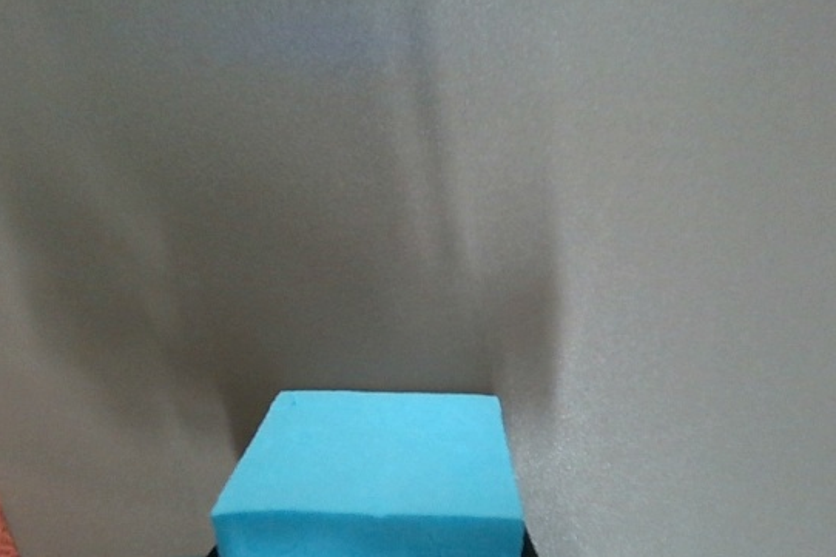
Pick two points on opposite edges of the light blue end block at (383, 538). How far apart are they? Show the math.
True span ~ 5.6 cm
Endpoints: (218, 538), (522, 538)
Apparent span = 522 - 218 = 304 px
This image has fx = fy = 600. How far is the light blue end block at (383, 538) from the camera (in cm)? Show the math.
Distance from the camera = focal length * true span / apparent span = 600 * 5.6 / 304 = 11.1 cm
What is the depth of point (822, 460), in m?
0.172
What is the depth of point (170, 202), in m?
0.155
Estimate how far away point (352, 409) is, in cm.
15.0
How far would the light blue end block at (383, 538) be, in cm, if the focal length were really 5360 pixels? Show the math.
Distance from the camera = focal length * true span / apparent span = 5360 * 5.6 / 304 = 98.7 cm
